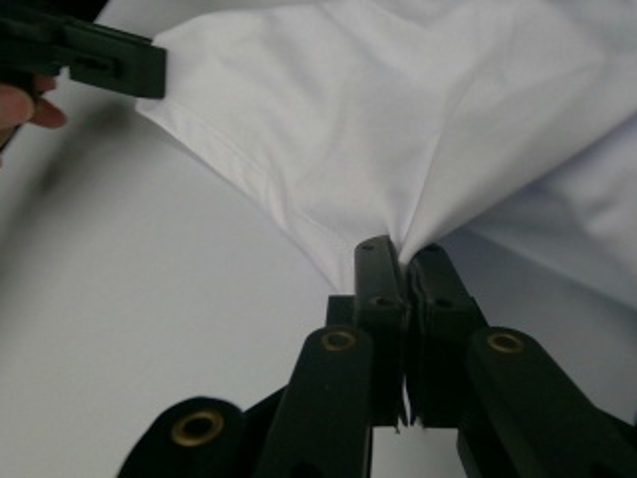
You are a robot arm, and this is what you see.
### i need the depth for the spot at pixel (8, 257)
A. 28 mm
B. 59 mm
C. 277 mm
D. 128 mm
C.

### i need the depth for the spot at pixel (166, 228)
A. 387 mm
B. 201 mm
B.

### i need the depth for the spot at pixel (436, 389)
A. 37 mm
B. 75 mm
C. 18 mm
B.

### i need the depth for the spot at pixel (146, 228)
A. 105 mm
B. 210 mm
B.

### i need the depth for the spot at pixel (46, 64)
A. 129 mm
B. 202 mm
B.

